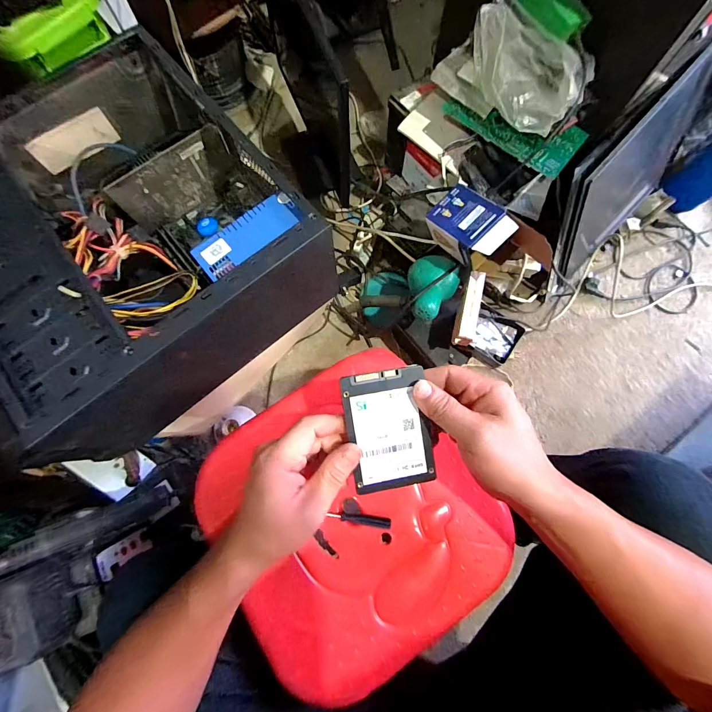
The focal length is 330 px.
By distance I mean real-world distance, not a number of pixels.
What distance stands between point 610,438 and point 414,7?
1.455 meters

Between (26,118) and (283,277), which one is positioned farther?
(283,277)

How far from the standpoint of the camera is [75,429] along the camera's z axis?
13.28 inches

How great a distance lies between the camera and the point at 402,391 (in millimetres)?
269

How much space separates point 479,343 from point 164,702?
2.105 feet

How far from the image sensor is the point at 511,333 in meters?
0.674

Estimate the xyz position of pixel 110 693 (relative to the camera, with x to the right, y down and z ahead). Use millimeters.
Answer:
(-178, 246, 240)

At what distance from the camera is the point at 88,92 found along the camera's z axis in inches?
17.34

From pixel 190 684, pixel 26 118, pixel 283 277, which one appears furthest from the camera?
pixel 283 277

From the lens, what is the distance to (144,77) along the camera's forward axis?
465mm

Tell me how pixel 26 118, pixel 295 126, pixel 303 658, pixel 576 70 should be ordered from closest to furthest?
1. pixel 303 658
2. pixel 26 118
3. pixel 576 70
4. pixel 295 126

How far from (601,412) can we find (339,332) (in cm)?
63.9

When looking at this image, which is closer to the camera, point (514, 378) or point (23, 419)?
point (23, 419)

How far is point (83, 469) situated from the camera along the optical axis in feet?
1.956

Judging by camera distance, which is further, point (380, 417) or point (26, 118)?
point (26, 118)

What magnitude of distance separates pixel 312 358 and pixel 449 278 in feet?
1.262

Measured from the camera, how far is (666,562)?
0.235 metres

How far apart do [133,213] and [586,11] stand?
2.492 feet

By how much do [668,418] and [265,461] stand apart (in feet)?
2.933

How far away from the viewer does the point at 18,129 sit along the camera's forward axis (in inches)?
16.73

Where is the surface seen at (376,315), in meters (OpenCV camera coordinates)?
(0.052, -0.102, 0.837)

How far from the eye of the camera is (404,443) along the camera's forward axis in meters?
0.273

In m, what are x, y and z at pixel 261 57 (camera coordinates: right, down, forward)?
(-0.283, -0.891, 0.985)
